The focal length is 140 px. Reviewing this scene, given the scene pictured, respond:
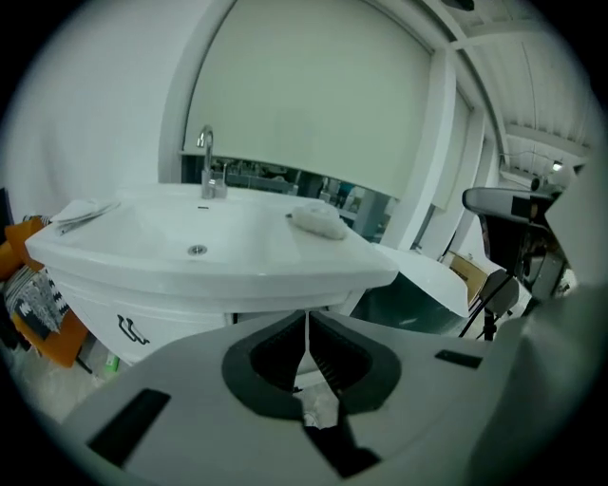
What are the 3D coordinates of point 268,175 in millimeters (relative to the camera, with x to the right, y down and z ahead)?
(-346, -613, 1245)

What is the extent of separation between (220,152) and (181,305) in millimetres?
710

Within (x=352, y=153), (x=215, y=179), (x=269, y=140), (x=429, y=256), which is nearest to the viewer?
(x=215, y=179)

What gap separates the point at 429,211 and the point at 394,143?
52.21 inches

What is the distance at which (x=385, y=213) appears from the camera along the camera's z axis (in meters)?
1.47

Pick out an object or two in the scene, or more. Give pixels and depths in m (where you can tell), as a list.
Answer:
- sink [219, 241]
- tap [205, 157]: 0.399 m
- pale blind [313, 96]
- white cloth [318, 219]: 0.413 m

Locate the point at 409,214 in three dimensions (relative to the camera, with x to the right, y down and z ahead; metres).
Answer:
(0.861, -0.211, 1.019)

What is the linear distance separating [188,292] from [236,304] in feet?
0.33

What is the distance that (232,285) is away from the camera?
0.581 ft

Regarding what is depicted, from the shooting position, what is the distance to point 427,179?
86.8cm

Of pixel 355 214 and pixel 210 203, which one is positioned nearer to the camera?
pixel 210 203

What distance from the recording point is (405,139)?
807mm

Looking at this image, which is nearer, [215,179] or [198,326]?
[198,326]

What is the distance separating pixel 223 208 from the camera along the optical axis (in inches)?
18.05

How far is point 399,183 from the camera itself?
0.99 m

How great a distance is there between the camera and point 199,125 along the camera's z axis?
0.49 metres

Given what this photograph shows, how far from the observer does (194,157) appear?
64.7cm

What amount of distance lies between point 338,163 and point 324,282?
0.80 metres
